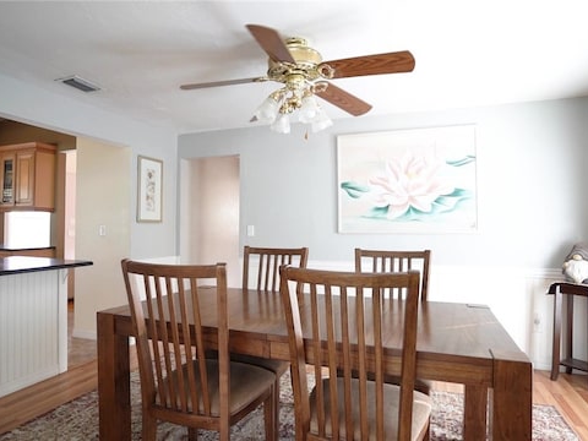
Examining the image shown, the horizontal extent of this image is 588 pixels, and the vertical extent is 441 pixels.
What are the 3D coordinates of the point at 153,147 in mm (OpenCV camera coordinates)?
(-1524, -789, 4000)

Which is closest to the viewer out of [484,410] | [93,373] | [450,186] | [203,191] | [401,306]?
[484,410]

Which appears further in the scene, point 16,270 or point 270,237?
point 270,237

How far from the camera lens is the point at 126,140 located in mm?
3635

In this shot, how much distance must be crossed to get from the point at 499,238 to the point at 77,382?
3.61m

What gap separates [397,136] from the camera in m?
3.60

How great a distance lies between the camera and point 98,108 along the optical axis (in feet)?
10.8

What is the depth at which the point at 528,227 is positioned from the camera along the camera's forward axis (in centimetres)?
333

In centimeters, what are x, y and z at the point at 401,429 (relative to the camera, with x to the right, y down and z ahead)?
(33, 66, 122)

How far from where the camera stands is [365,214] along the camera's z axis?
3.66 m

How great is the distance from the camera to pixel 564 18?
2032 mm

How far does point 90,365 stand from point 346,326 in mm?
2840

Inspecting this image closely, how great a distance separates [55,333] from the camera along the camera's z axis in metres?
2.88

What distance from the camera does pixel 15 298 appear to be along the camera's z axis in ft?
8.47

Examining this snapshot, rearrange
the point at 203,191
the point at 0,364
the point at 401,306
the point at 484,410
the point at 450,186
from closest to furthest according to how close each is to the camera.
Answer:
1. the point at 484,410
2. the point at 401,306
3. the point at 0,364
4. the point at 450,186
5. the point at 203,191

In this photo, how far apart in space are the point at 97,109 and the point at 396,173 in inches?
110

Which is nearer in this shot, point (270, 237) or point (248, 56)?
point (248, 56)

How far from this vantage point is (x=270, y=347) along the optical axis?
4.79 feet

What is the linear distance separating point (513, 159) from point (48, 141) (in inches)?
209

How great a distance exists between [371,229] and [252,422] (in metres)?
2.03

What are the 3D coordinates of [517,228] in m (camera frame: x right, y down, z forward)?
(1.89, 0.07, 3.35)

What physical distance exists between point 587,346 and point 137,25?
395 cm

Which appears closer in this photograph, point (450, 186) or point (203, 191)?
point (450, 186)
